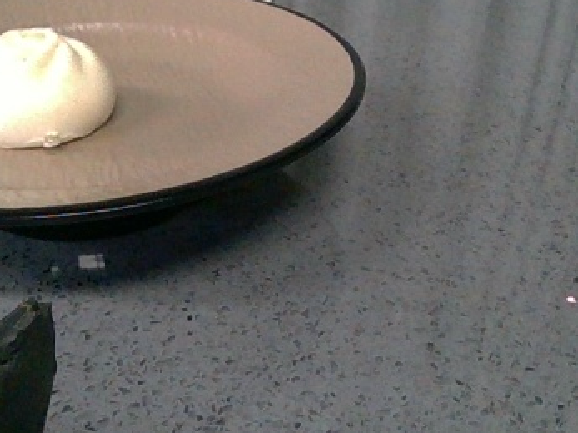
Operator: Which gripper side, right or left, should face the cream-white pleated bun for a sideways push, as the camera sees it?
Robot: left
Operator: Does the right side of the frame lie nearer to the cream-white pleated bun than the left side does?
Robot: no
